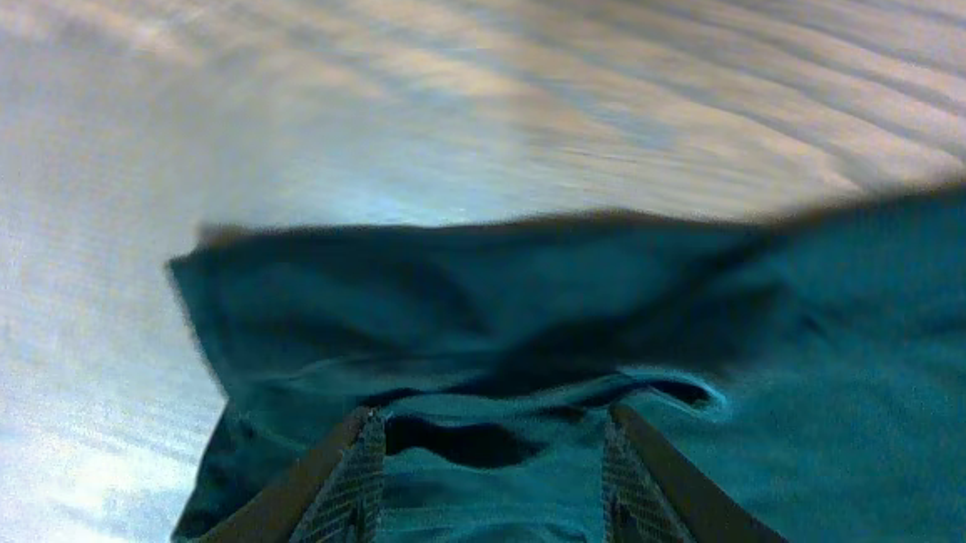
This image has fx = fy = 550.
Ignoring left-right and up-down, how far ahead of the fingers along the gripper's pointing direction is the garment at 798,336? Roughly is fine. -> 11 cm
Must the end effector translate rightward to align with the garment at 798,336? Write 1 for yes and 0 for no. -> 1
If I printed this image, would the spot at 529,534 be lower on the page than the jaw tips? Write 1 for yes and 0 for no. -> 1
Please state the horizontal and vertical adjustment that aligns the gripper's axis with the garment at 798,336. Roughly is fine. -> right 13 cm and down 6 cm
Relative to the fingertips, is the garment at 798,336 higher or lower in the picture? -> higher
